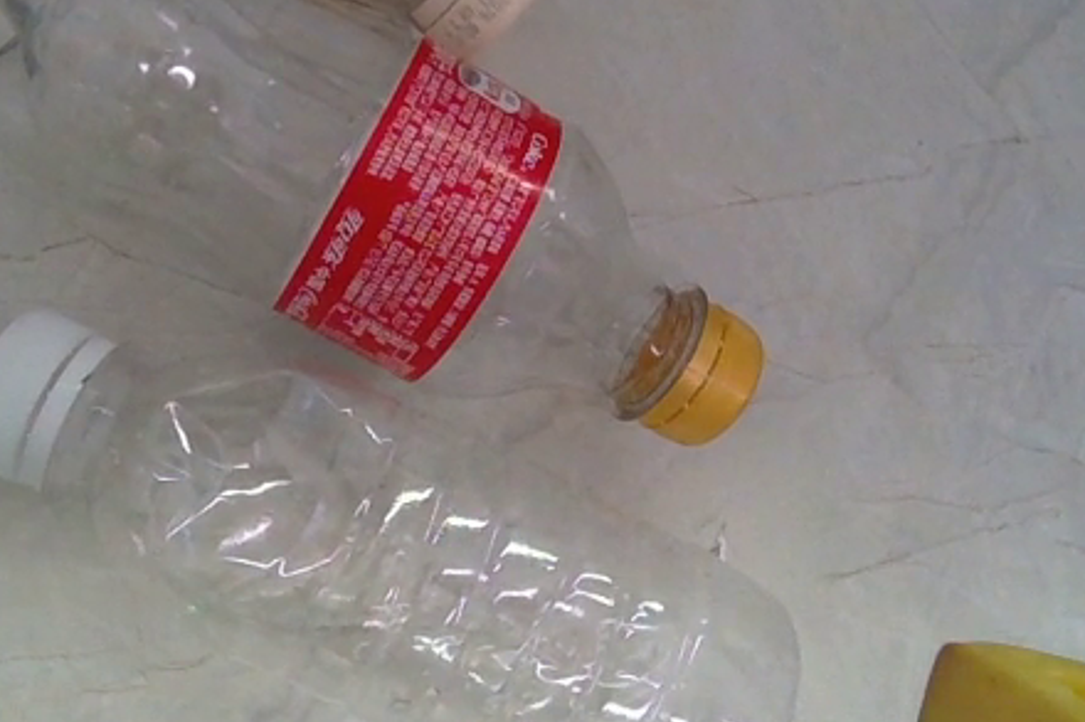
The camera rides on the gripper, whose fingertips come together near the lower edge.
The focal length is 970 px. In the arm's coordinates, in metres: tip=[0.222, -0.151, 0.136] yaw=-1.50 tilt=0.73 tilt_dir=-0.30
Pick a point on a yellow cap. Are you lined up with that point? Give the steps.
Yellow cap: pixel (718, 380)
Where the gripper would land if lowered straight down: (293, 634)
Error right in the image ≈ 0.083 m
Error up in the image ≈ 0.046 m
Image right, in the arm's axes = (cos(yaw), sin(yaw)) = (cos(-1.50), sin(-1.50)) = (0.071, -0.997)
Image up, in the arm's axes = (-sin(yaw), cos(yaw)) = (0.997, 0.071)
Move = error right × image right + error up × image up = 0.083 × (0.071, -0.997) + 0.046 × (0.997, 0.071) = (0.052, -0.079) m
Target = tip + move = (0.222, -0.151) + (0.052, -0.079) = (0.274, -0.230) m
Distance to move = √(0.052² + (-0.079)²) = 0.095 m
Lined up (within 0.02 m)? 0.095 ≥ 0.02, so no
